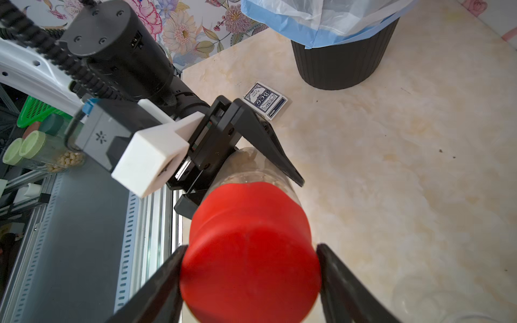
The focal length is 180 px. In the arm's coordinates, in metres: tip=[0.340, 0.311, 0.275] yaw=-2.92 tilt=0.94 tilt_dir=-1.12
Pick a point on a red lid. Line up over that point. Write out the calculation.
Red lid: pixel (250, 277)
Where the gripper would land: (253, 257)
Offset right in the picture ≈ 0.003 m
Offset up in the picture ≈ -0.007 m
Picture right, in the arm's axes = (cos(yaw), sin(yaw)) = (cos(-2.92), sin(-2.92)) = (-0.976, -0.220)
Picture up, in the arm's axes = (-sin(yaw), cos(yaw)) = (0.220, -0.976)
Move = offset right × picture right + offset up × picture up = 0.003 × (-0.976, -0.220) + (-0.007) × (0.220, -0.976) = (-0.004, 0.006) m
Goal = tip + move = (0.340, 0.311) + (-0.004, 0.006) = (0.336, 0.317) m
Length of the move = √((-0.004)² + 0.006²) = 0.007 m
Lined up already (within 0.02 m)? 0.007 < 0.02, so yes
